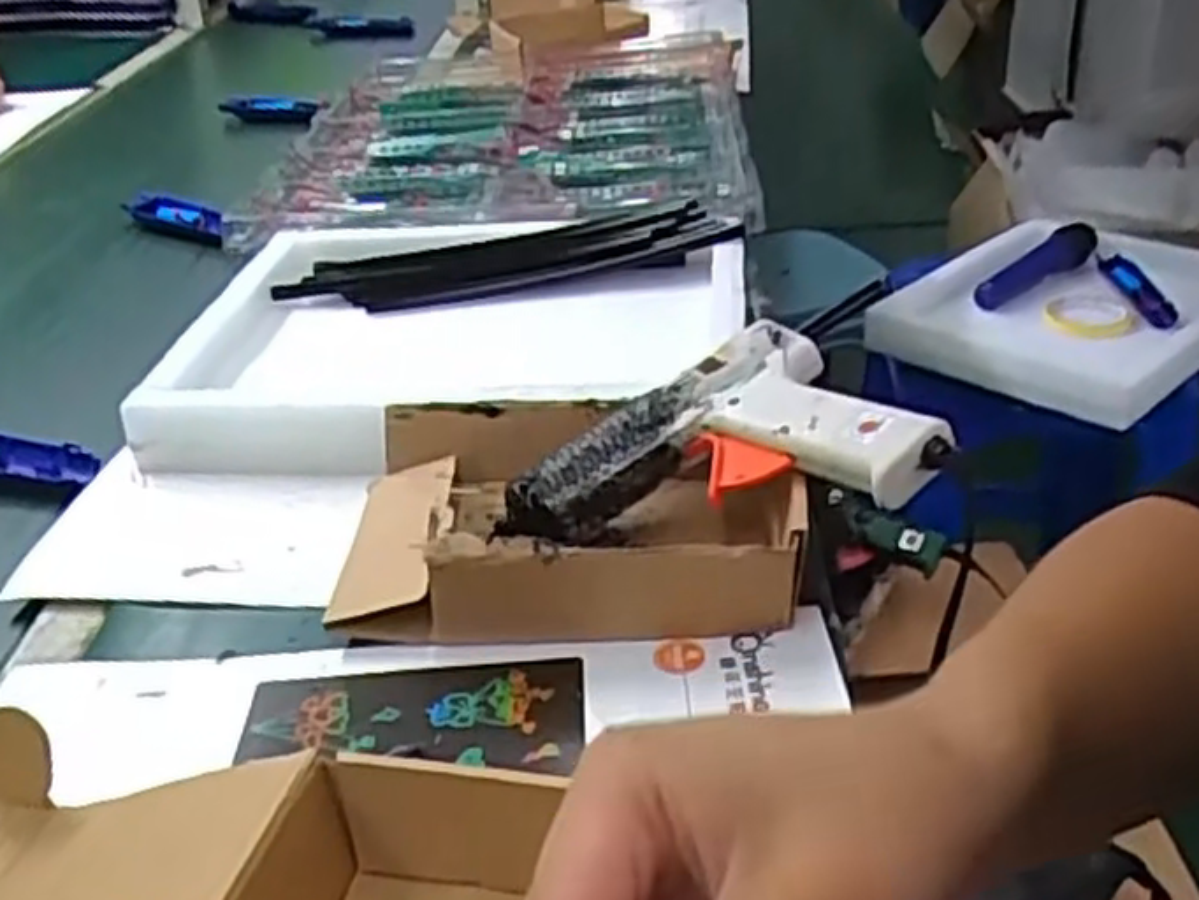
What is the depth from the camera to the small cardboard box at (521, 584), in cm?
59.7
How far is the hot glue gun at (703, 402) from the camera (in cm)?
58.7
